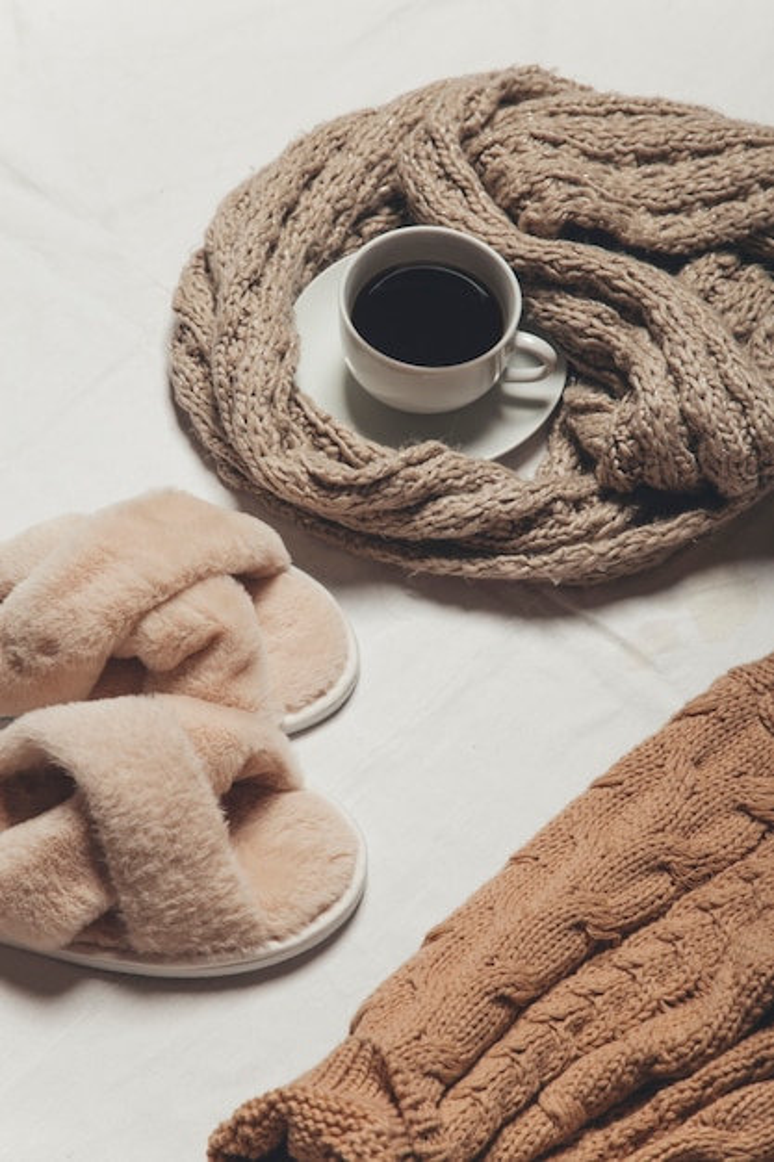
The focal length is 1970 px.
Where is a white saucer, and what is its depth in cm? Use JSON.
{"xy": [405, 427], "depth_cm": 106.4}
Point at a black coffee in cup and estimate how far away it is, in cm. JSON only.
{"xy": [427, 314], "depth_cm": 104.4}
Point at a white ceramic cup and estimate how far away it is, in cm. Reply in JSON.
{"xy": [448, 375], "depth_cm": 101.1}
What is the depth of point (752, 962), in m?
0.93
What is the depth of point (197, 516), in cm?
100.6
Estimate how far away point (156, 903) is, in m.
0.93
